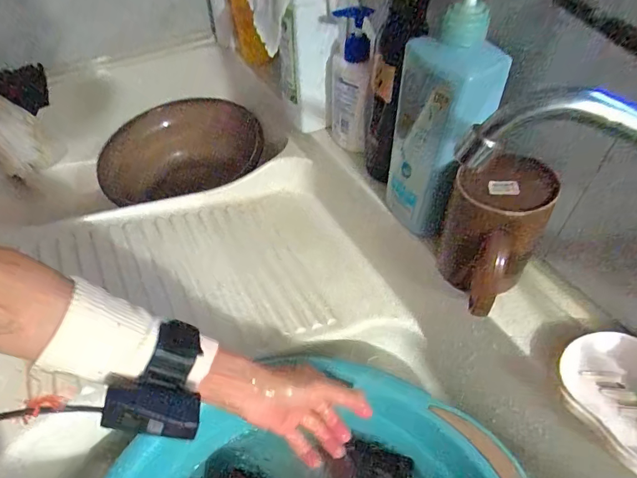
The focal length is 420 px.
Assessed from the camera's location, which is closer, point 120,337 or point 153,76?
point 120,337

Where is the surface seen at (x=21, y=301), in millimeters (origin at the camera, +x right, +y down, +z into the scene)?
(-209, 44, 275)

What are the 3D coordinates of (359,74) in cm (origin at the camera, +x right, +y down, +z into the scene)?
(4.6, -19.2, 52.6)

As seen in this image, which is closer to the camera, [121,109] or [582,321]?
[582,321]

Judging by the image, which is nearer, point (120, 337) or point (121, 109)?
point (120, 337)

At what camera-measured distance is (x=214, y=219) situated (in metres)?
0.645

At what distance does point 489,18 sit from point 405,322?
322 mm

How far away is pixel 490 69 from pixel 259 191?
0.383 m

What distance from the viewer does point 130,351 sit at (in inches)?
12.15

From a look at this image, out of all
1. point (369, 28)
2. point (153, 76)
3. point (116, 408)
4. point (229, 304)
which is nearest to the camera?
point (116, 408)

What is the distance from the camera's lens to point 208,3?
0.840 metres

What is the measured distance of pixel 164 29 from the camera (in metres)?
0.982

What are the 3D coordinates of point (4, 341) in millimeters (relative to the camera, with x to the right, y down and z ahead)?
(-221, 72, 271)

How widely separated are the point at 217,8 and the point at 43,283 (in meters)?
0.707

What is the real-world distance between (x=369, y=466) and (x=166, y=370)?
0.821 ft

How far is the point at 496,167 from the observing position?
0.406 m

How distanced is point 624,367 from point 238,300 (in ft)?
1.287

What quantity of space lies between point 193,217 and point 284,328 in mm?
244

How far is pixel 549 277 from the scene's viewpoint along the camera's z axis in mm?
429

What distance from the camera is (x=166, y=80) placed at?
1.050 meters

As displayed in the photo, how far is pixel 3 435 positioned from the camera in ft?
1.098

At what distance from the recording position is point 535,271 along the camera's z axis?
0.433 metres

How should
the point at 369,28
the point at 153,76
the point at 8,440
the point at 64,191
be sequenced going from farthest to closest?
the point at 153,76 > the point at 64,191 > the point at 369,28 > the point at 8,440
